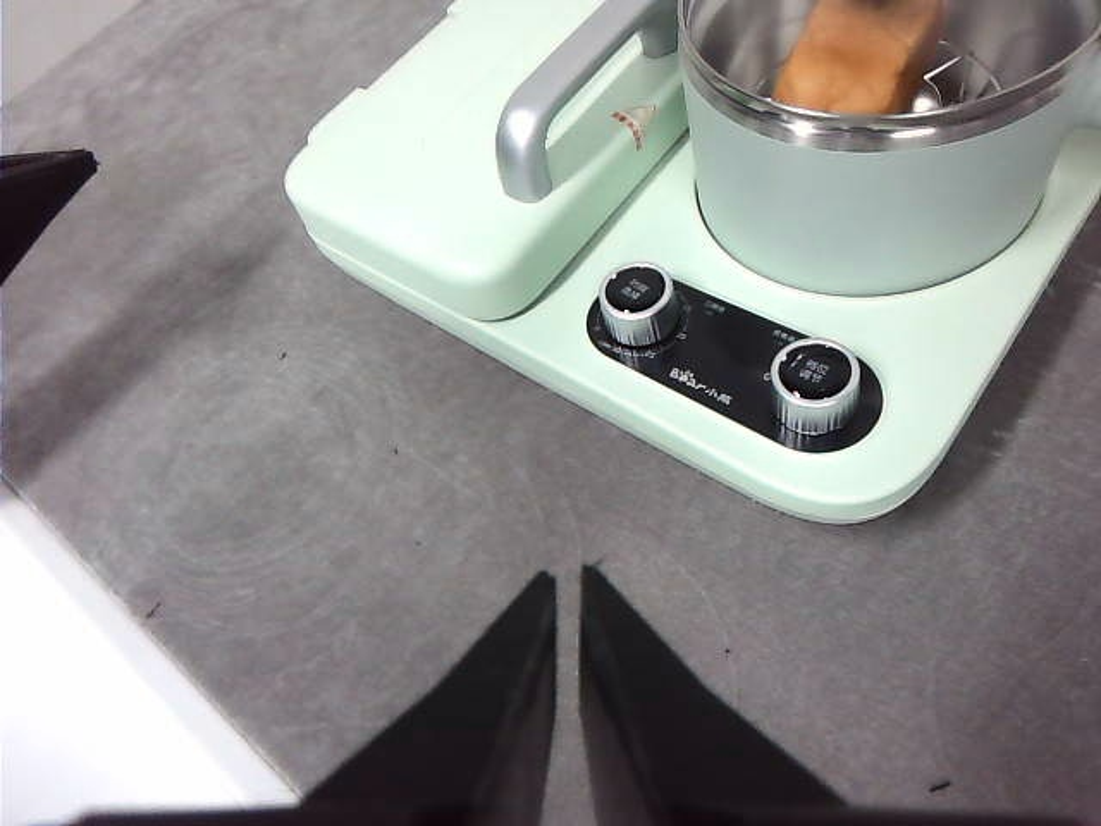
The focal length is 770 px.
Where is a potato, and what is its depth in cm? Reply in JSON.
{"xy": [854, 50], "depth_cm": 30.2}
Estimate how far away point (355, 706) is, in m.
0.346
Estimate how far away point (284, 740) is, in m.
0.346
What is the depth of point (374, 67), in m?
0.615
